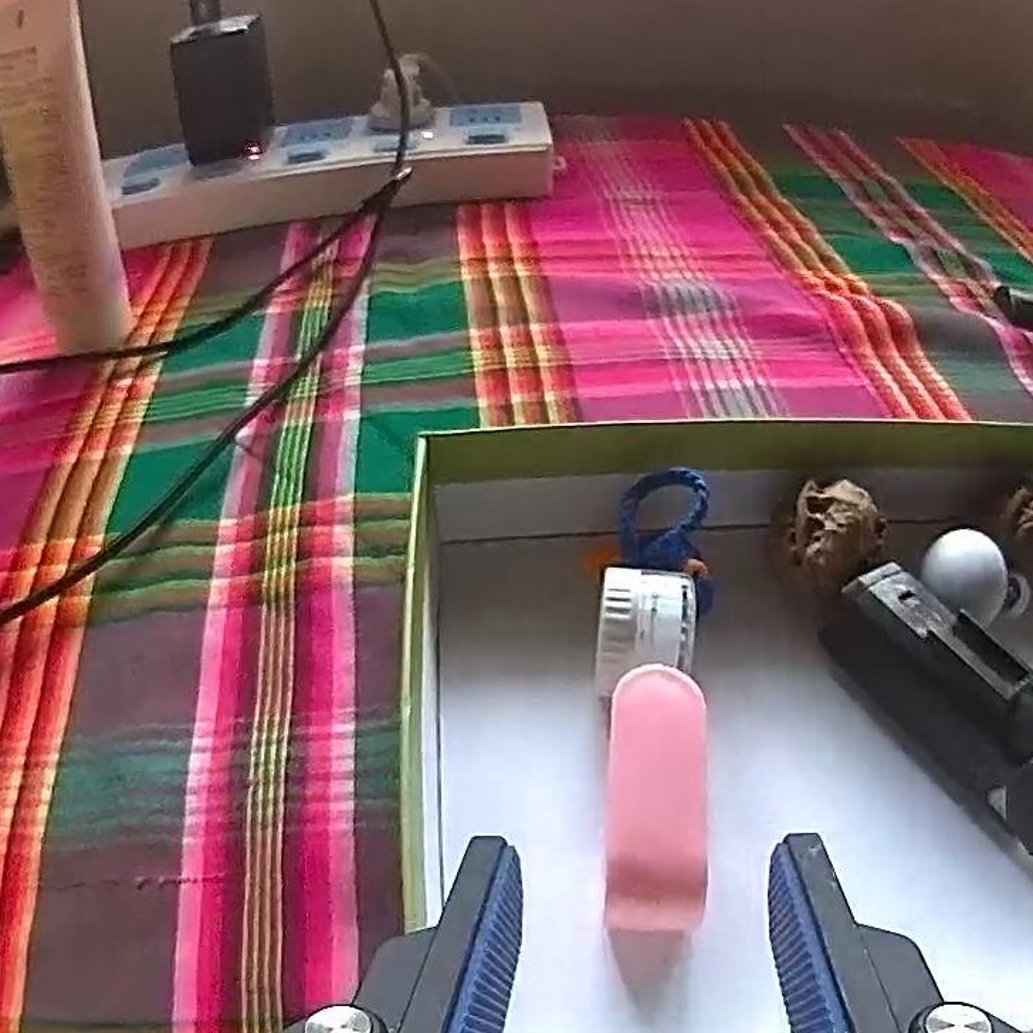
If this camera image were flipped horizontally once, which side of the white power strip would the cream tube be on: right or left? right
Does the cream tube fail to be farther from the lens than the white power strip? yes
Would a camera move just long enough to touch the cream tube be too short to touch the white power strip? yes
Camera's view: is leftward or rightward the way to push the cream tube so it ends up touching the white power strip? rightward
